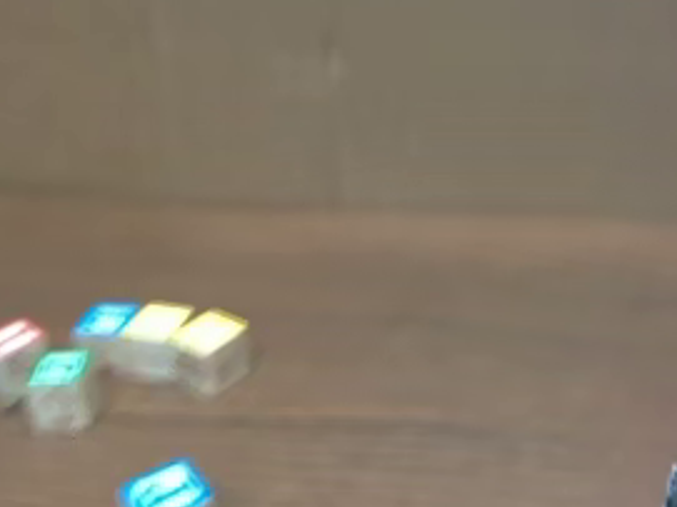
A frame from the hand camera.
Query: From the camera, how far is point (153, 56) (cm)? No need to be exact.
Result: I'd estimate 64cm.
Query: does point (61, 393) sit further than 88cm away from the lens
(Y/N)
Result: N
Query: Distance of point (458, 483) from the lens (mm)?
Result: Maybe 377mm.
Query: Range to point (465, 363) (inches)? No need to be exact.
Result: 18in or so.
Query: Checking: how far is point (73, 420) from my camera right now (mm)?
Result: That's 417mm.
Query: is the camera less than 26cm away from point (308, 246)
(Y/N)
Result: N
